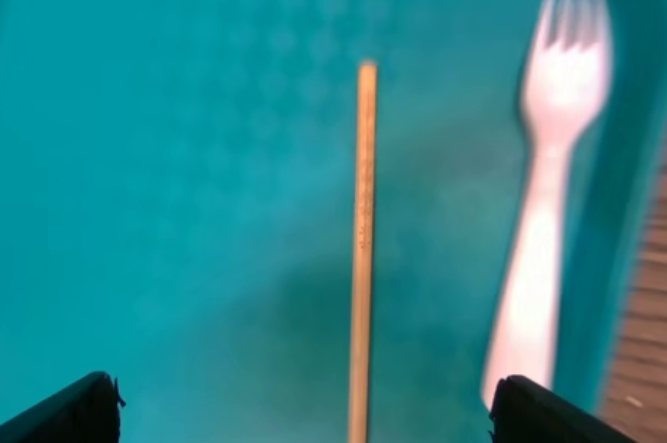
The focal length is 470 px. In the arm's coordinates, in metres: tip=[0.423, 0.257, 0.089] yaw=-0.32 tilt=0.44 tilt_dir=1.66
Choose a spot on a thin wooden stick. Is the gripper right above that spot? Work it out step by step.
Thin wooden stick: at (358, 405)
Going straight down, the gripper lands at: (348, 309)
Gap right in the picture ≈ 0.005 m
Gap up in the picture ≈ -0.040 m
Picture right, in the arm's axes = (cos(yaw), sin(yaw)) = (cos(-0.32), sin(-0.32)) = (0.949, -0.315)
Picture up, in the arm's axes = (-sin(yaw), cos(yaw)) = (0.315, 0.949)
Move = gap right * picture right + gap up * picture up = 0.005 * (0.949, -0.315) + (-0.040) * (0.315, 0.949) = (-0.008, -0.040) m
Target = tip + move = (0.423, 0.257) + (-0.008, -0.040) = (0.415, 0.217) m
Length of the move = sqrt((-0.008)^2 + (-0.040)^2) = 0.041 m
Lined up (within 0.02 m)? 0.041 >= 0.02, so no
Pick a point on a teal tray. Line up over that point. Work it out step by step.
Teal tray: at (135, 207)
Going straight down, the gripper lands at: (348, 309)
Gap right in the picture ≈ -0.097 m
Gap up in the picture ≈ 0.041 m
Picture right, in the arm's axes = (cos(yaw), sin(yaw)) = (cos(-0.32), sin(-0.32)) = (0.949, -0.315)
Picture up, in the arm's axes = (-sin(yaw), cos(yaw)) = (0.315, 0.949)
Move = gap right * picture right + gap up * picture up = -0.097 * (0.949, -0.315) + 0.041 * (0.315, 0.949) = (-0.079, 0.069) m
Target = tip + move = (0.423, 0.257) + (-0.079, 0.069) = (0.344, 0.326) m
Length of the move = sqrt((-0.079)^2 + 0.069^2) = 0.105 m
Lined up already (within 0.02 m)? 0.105 >= 0.02, so no
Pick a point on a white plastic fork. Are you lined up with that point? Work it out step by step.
White plastic fork: at (568, 67)
Going straight down, the gripper lands at: (348, 309)
Gap right in the picture ≈ 0.078 m
Gap up in the picture ≈ 0.091 m
Picture right, in the arm's axes = (cos(yaw), sin(yaw)) = (cos(-0.32), sin(-0.32)) = (0.949, -0.315)
Picture up, in the arm's axes = (-sin(yaw), cos(yaw)) = (0.315, 0.949)
Move = gap right * picture right + gap up * picture up = 0.078 * (0.949, -0.315) + 0.091 * (0.315, 0.949) = (0.103, 0.062) m
Target = tip + move = (0.423, 0.257) + (0.103, 0.062) = (0.526, 0.319) m
Length of the move = sqrt(0.103^2 + 0.062^2) = 0.120 m
Lined up (within 0.02 m)? 0.120 >= 0.02, so no
